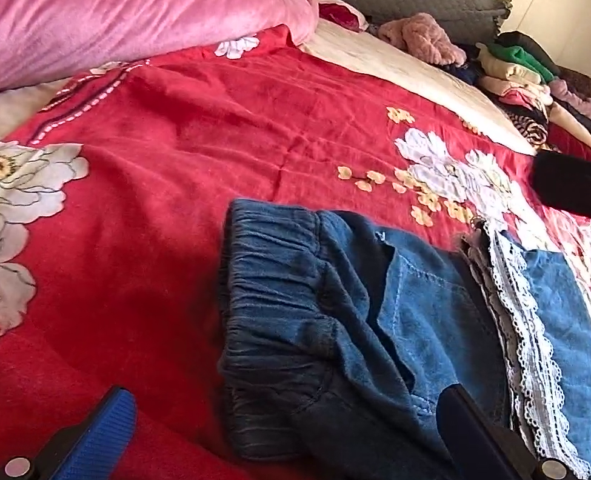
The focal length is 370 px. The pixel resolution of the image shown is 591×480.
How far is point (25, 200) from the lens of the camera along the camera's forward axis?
0.559 ft

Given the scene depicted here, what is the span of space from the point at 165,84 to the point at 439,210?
278mm

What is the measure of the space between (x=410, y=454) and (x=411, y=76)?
3.731ft

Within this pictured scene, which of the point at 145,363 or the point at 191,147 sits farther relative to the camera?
the point at 191,147

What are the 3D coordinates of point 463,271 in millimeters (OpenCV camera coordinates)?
(119, 20, 245)

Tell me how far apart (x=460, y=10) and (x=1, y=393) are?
2373 mm

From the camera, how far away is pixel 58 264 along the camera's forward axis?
157 millimetres

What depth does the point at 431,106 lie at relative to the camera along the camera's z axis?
600mm

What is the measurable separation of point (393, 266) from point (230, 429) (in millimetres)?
108

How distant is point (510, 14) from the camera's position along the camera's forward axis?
167.2 centimetres

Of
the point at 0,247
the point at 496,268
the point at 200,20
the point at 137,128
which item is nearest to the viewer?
the point at 0,247

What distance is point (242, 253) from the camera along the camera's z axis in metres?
0.138

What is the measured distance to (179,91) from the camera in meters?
0.308

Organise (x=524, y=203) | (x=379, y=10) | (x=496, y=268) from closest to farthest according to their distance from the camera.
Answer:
(x=496, y=268) → (x=524, y=203) → (x=379, y=10)

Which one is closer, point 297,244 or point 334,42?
point 297,244

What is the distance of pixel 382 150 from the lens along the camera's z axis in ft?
1.263

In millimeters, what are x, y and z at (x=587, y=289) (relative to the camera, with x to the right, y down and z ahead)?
(397, 51, 391)

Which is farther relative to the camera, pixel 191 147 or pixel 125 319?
pixel 191 147

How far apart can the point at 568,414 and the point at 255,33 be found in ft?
2.133

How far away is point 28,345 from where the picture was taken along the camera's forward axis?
10.7 centimetres

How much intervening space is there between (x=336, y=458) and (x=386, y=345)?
5.6 cm

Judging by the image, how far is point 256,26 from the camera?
0.551 metres

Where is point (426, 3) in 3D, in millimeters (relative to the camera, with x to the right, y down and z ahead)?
(728, -1346, 1700)
